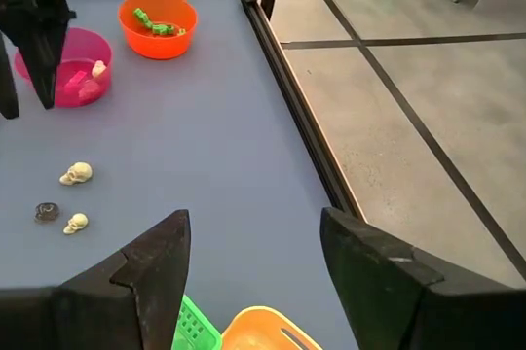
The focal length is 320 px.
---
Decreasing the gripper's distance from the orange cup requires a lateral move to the left.
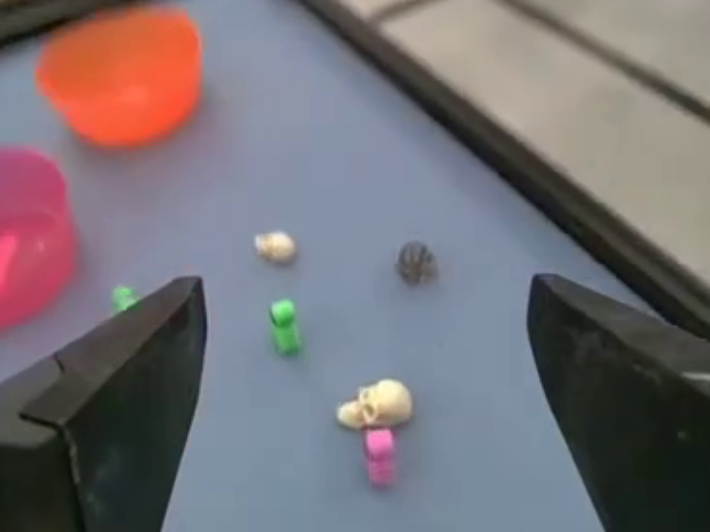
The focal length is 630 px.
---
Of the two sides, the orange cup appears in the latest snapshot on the left.
